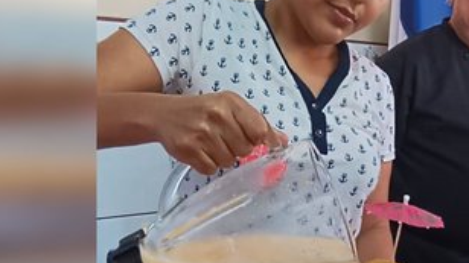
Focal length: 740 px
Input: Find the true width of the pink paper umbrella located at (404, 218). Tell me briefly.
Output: I'd say 8.5 centimeters.
